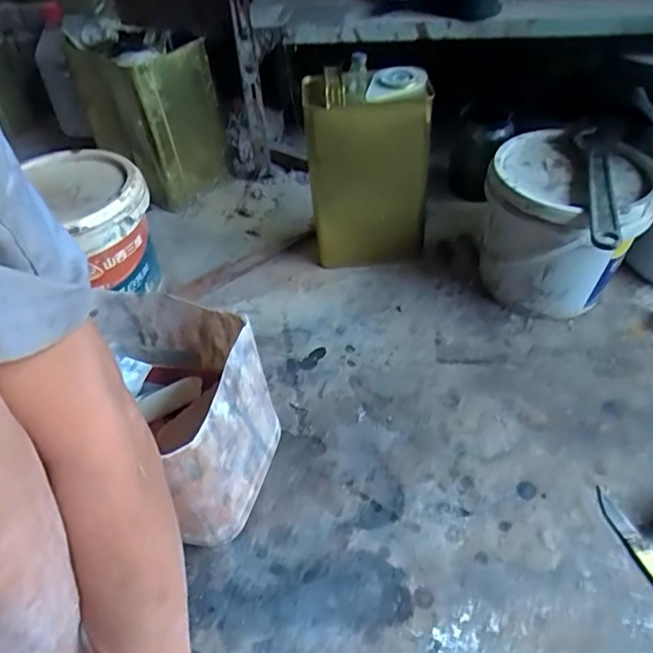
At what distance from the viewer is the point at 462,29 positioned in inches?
34.05

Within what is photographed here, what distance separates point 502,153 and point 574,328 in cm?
25.0

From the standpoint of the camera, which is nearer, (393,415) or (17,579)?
(17,579)

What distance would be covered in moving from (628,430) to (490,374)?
165 millimetres

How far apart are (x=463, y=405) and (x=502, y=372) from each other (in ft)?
0.265

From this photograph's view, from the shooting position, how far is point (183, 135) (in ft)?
3.283

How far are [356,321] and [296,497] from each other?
27.6 cm

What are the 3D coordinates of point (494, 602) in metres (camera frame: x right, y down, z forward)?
(0.157, 0.259, 0.512)

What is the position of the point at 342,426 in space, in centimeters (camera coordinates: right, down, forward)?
(1.9, 11.9, 65.1)

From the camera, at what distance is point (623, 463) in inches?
23.37

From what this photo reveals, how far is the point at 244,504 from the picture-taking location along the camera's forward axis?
539mm

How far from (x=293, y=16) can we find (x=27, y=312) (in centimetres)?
92.5

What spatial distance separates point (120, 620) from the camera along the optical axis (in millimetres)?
304

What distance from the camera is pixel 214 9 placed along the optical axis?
1008 millimetres

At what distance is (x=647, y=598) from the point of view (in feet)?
1.658

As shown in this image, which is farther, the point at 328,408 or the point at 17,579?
the point at 328,408

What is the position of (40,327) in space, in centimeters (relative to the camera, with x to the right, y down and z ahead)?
(-11.9, 0.0, 22.8)

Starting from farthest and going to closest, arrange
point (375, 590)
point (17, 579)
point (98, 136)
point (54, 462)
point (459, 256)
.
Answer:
point (98, 136) → point (459, 256) → point (375, 590) → point (54, 462) → point (17, 579)

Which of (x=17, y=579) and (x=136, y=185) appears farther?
(x=136, y=185)

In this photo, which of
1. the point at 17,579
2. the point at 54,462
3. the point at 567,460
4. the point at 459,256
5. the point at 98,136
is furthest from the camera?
the point at 98,136

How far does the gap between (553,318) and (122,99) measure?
0.763m

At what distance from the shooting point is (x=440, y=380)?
69.5cm

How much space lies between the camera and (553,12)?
76.5cm
